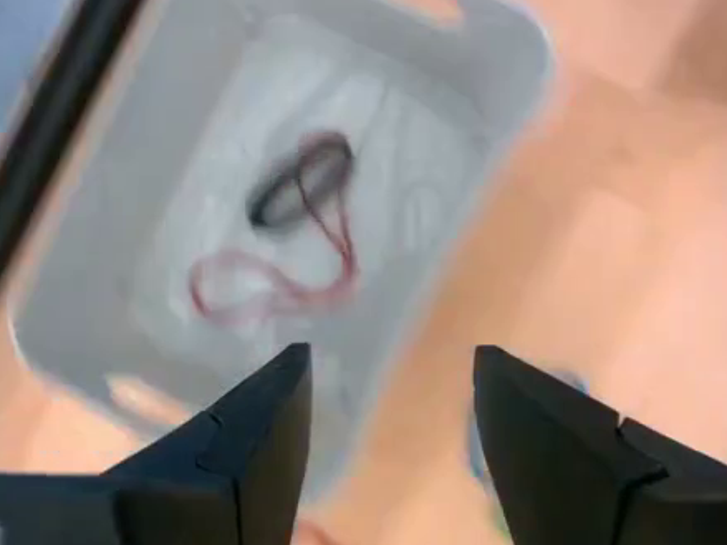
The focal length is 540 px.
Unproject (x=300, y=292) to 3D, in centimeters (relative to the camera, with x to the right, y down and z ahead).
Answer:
(-3.1, 1.0, 26.2)

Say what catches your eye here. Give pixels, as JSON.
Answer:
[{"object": "red band", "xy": [267, 280]}]

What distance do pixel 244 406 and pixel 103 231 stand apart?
17.5 cm

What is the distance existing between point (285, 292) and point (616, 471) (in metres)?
0.21

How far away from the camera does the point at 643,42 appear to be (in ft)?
0.85

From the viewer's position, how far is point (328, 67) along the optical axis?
0.853 feet

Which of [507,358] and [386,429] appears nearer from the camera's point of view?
[507,358]

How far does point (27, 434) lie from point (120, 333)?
8.1 centimetres

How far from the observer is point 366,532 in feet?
0.87

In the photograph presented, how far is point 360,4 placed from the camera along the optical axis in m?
0.22

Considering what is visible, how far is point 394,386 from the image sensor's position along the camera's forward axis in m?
0.26

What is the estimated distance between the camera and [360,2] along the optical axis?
222mm

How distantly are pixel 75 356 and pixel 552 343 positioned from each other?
0.699ft

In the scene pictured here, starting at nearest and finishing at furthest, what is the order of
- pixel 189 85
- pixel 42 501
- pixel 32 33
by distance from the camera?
pixel 42 501 → pixel 189 85 → pixel 32 33

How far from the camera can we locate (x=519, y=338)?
0.26m

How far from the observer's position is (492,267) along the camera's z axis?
0.861ft

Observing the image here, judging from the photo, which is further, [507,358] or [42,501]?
[507,358]

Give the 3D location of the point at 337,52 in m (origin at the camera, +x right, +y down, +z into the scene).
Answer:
(-0.013, -0.106, 0.259)
